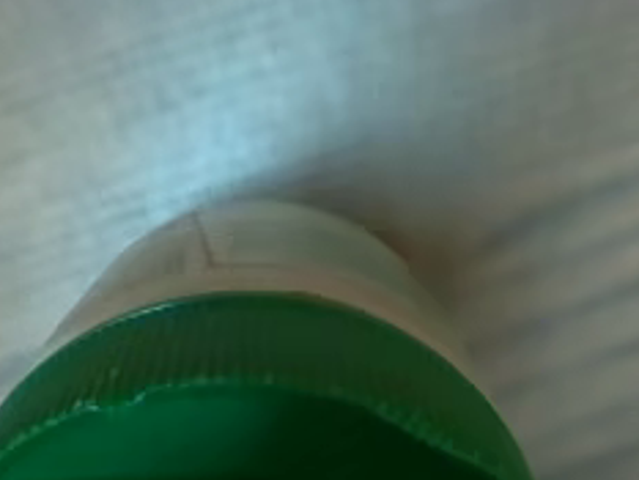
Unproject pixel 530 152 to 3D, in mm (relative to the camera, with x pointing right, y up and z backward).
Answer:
(41, 17, -178)

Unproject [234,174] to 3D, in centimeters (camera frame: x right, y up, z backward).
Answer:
(-1.7, 1.3, -17.9)

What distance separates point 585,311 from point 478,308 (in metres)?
0.021

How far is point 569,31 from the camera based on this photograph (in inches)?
6.93

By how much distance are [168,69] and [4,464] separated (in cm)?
12.0

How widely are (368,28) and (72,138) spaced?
6.3cm

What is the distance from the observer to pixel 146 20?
0.583 feet

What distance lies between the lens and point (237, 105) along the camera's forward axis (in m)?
0.178

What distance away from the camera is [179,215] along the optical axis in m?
0.180

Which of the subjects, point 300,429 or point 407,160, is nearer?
point 300,429

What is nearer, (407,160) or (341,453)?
(341,453)

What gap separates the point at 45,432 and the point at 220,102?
4.58 inches

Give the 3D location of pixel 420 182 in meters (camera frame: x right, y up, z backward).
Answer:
(0.020, 0.011, -0.178)

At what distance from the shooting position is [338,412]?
0.233 ft

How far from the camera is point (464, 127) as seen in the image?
0.178 meters

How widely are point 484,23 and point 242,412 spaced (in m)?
0.125

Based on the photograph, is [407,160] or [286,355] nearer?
[286,355]

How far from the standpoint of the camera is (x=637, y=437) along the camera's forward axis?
0.592ft

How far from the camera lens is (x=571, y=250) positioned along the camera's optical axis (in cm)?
17.9

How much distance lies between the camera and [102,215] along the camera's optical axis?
180mm
